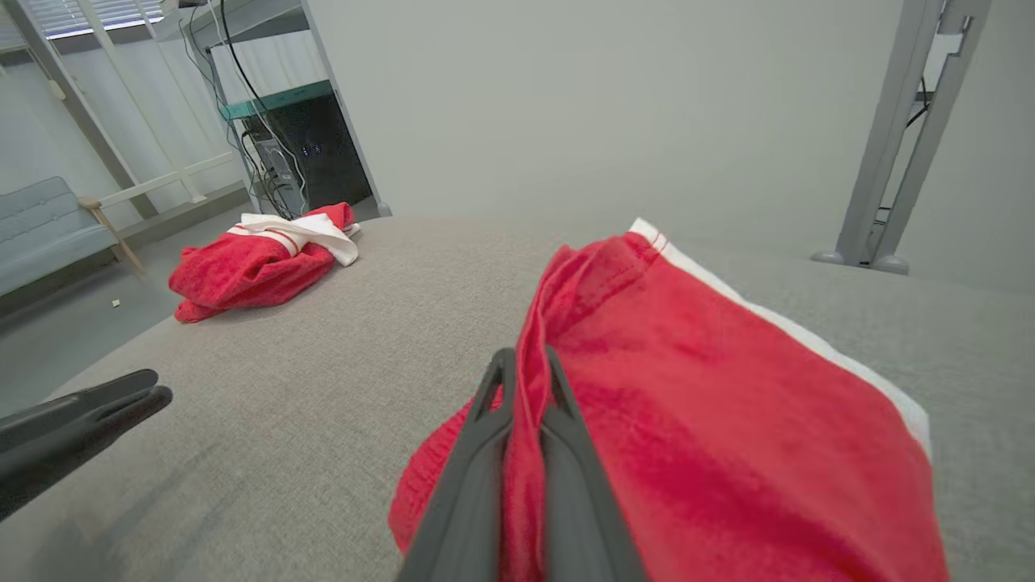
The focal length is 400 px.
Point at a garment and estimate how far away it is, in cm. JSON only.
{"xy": [763, 445], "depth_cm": 12.8}
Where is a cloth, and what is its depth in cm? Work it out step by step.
Position in the image: (275, 253)
Opposite edges: (254, 214), (273, 304)
Size in pixels = sqrt((273 - 254)**2 + (304 - 214)**2) = 92 px
Physical size ~ 9.0 cm
Depth = focal length * physical size / size in pixels = 400 * 9.0 / 92 = 39.1 cm
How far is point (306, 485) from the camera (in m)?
0.21
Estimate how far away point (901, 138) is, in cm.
40.4
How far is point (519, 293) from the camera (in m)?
0.33
